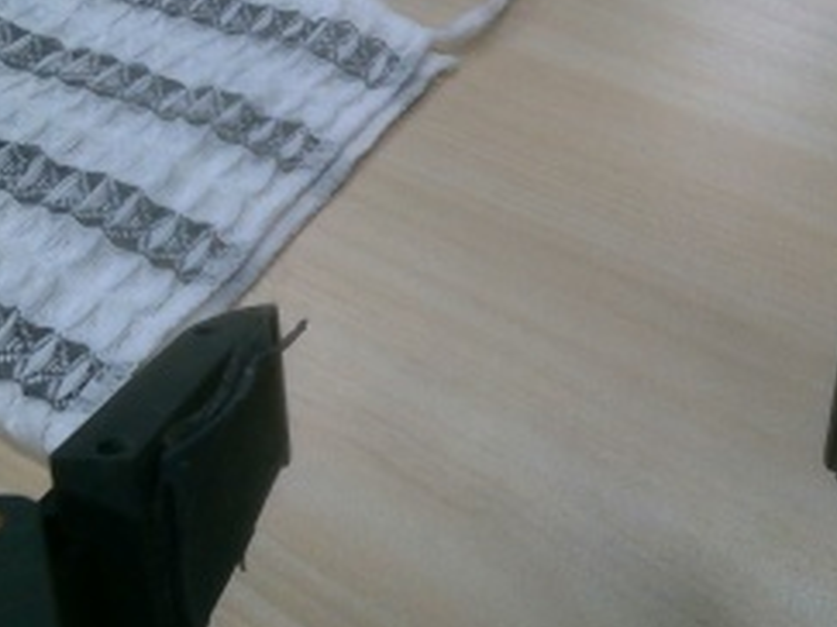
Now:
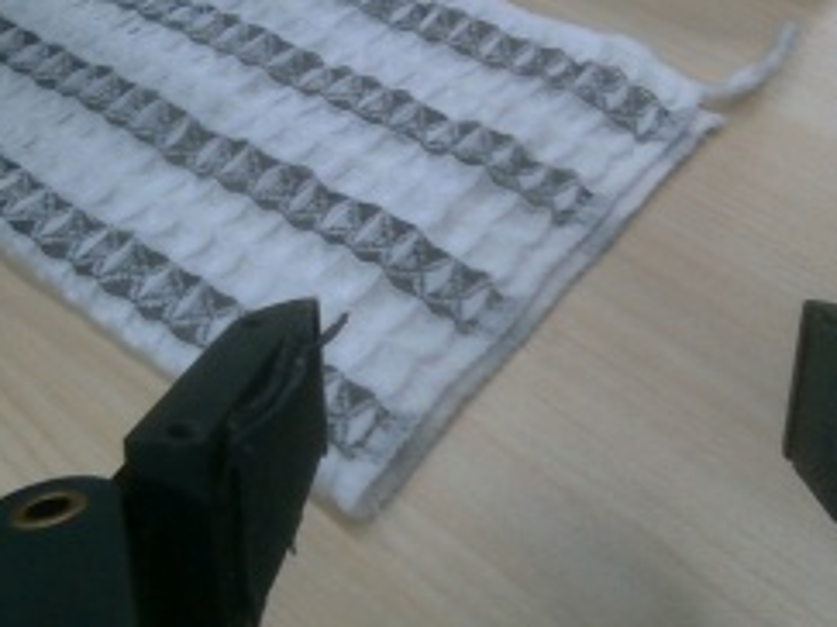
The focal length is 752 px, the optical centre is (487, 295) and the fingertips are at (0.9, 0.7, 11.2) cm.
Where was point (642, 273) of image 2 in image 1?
[378, 212]
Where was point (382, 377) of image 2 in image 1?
[99, 332]
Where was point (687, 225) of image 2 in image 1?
[424, 164]
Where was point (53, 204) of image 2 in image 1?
out of view
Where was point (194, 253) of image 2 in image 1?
out of view
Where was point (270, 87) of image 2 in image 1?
[4, 74]
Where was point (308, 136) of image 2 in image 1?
[39, 116]
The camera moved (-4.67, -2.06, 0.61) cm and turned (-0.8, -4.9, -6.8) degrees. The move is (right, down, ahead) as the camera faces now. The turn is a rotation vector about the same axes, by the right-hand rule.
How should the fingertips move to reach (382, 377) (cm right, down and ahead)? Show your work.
Match in image 1: (99, 332)
Lens distortion: small
Corrected for the turn = (99, 332) rotated by (0.8, 4.9, 6.8) degrees = (176, 280)
Disparity in x = 176 − 382 = -206 px
Pixels from centre = 176 − 487 = -311 px
Depth = (focal length × move right − pixels from centre × move ahead) ÷ disparity = (752 × (-4.67) − (-311) × 0.61) ÷ (-206) = (-3511.84 − (-189.71)) ÷ (-206) = -3322.13 ÷ (-206) = 16.1 cm
Right of the camera = (x − centre x) × depth ÷ focal length = (382 − 487) × 16.1 ÷ 752 = -2.2 cm
Down from the camera = (y − centre y) × depth ÷ focal length = (377 − 295) × 16.1 ÷ 752 = 1.8 cm
From the fingertips = (right, down, depth) − fingertips = (-2.2, 1.8, 16.1) − (0.9, 0.7, 11.2) = (-3.1, 1.1, 4.9) cm
Is that point where the fingertips would close? no
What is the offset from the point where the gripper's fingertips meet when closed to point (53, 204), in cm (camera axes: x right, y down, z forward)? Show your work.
Match in image 1: out of view, so can't triangulate
Estimated depth ≈ 18.9 cm
Right of the camera = (x − centre x) × depth ÷ focal length = (53 − 487) × 18.9 ÷ 752 = -10.9 cm
Down from the camera = (y − centre y) × depth ÷ focal length = (204 − 295) × 18.9 ÷ 752 = -2.3 cm
From the fingertips = (right, down, depth) − fingertips = (-10.9, -2.3, 18.9) − (0.9, 0.7, 11.2) = (-11.8, -3.0, 7.7) cm
Is that point where the fingertips would close? no
